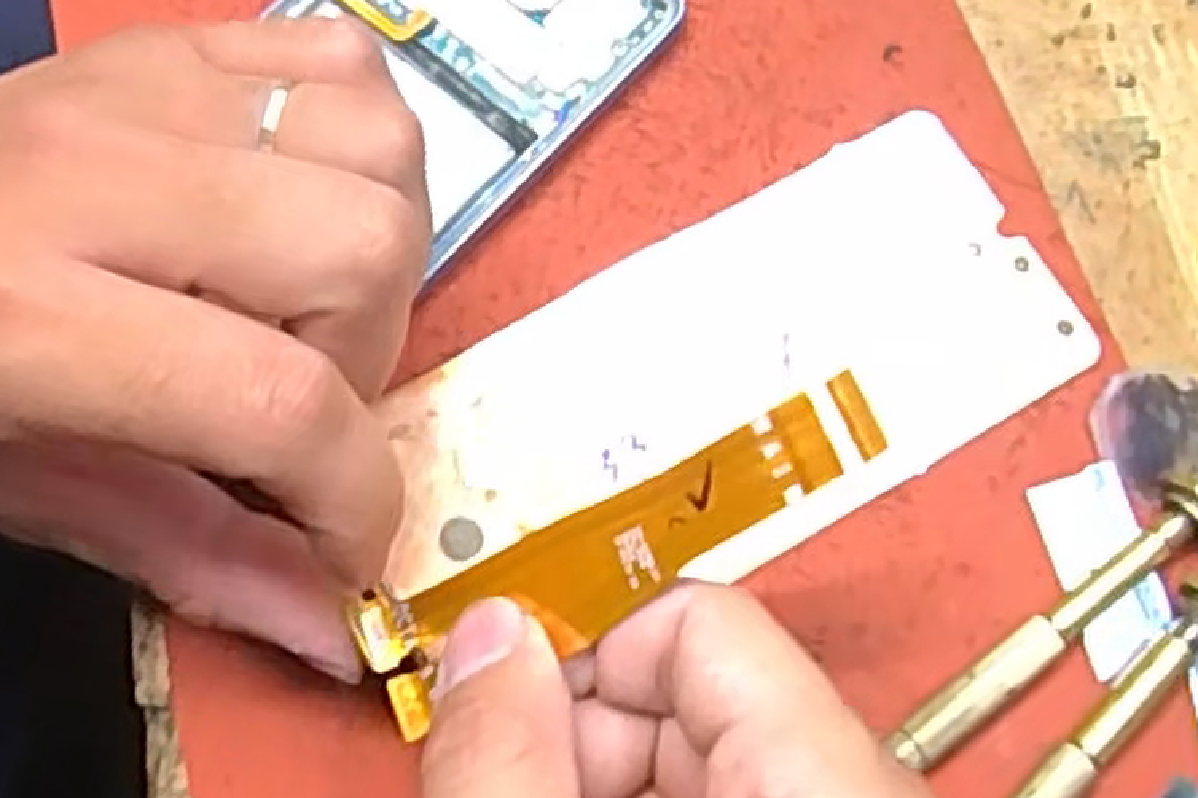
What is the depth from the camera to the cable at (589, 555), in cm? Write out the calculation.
Edges: (378, 674), (870, 406)
True size across the line of sight ≈ 9.3 cm
Apparent size = √((870 − 378)² + (674 − 406)²) = 560 px
Focal length ≈ 1270 px
Depth = focal length × true size ÷ apparent size = 1270 × 9.3 ÷ 560 = 21.1 cm
